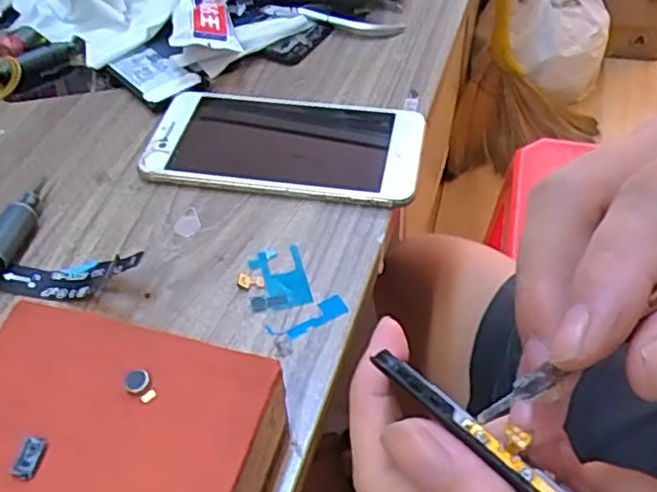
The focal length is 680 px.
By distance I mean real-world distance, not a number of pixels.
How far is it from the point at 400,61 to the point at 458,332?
0.749ft

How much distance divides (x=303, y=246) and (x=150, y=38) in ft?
0.708

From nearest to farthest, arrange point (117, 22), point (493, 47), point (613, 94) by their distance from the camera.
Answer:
point (117, 22) → point (493, 47) → point (613, 94)

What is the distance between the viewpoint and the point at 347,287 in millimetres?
325

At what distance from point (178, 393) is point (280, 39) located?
0.287 metres

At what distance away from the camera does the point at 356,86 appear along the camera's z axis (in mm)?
432

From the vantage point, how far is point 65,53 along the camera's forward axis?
465mm

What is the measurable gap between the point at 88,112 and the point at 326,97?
0.498ft

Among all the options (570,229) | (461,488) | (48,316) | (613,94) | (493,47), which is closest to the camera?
(461,488)

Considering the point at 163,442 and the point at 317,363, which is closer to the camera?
the point at 163,442

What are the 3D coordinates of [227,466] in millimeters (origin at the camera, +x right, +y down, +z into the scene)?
(-34, 73, 227)

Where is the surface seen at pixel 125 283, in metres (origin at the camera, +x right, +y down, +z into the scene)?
(-0.099, 0.018, 0.332)

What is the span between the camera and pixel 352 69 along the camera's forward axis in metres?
0.448

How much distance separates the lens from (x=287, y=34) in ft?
1.514

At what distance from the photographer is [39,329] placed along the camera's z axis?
0.267 meters

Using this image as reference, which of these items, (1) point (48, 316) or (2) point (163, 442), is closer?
(2) point (163, 442)

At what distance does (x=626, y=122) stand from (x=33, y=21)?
1.472 metres

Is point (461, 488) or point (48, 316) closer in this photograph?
point (461, 488)

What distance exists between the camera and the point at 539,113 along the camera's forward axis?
4.933 feet

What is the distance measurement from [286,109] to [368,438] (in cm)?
25.0

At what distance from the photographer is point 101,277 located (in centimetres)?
32.5

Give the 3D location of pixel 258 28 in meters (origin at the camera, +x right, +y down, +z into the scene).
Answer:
(-0.048, -0.149, 0.461)

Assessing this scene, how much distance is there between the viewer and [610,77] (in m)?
1.645
